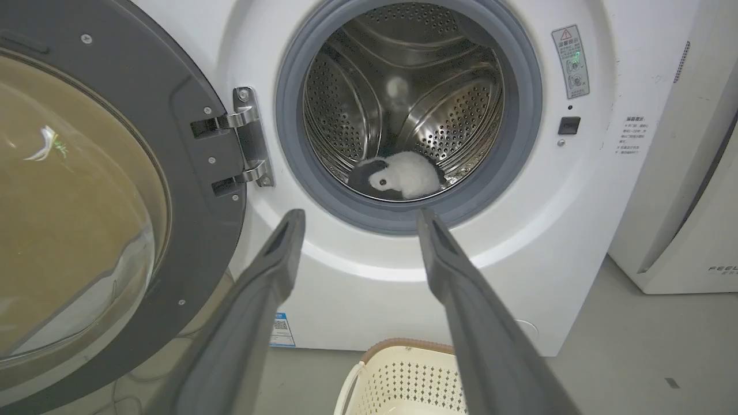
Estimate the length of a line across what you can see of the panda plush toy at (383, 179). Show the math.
Real span ~ 16.0 cm
Opposite edges: (350, 186), (440, 168)
Apparent span = sqrt((440 - 350)**2 + (186 - 168)**2) = 92 px
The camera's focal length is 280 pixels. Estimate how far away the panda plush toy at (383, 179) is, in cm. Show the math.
Depth = focal length * real span / apparent span = 280 * 16.0 / 92 = 48.7 cm
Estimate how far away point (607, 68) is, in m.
0.301
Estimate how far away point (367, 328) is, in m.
0.543
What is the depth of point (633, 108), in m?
0.310
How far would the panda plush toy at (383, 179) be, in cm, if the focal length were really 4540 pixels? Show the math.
Depth = focal length * real span / apparent span = 4540 * 16.0 / 92 = 789.6 cm
